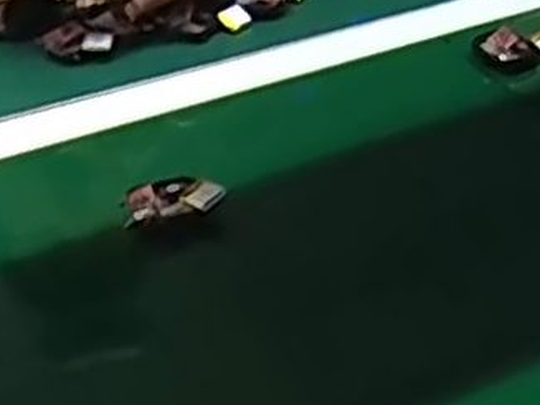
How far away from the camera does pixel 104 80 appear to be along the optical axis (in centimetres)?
74.6

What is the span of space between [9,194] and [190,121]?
157mm

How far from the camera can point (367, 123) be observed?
2.570 ft

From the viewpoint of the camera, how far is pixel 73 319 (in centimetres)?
117.5

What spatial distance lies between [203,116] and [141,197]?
8.64 inches

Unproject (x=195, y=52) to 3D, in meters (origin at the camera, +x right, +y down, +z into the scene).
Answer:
(-0.053, -0.110, 0.768)

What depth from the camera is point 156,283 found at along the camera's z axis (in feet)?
3.85

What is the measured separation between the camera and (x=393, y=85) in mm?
760

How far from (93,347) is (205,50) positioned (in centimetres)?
51.4

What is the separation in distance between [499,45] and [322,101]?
14.5cm

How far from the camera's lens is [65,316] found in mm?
1173

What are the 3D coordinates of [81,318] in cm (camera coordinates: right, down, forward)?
(-19.9, 12.4, 117.4)

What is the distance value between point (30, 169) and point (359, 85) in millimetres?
267

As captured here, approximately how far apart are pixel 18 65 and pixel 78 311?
471 millimetres

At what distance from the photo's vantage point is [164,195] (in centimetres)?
61.4

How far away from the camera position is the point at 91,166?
862 mm

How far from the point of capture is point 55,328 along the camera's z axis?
3.839 ft

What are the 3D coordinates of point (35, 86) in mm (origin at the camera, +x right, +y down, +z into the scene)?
(-158, -80, 741)
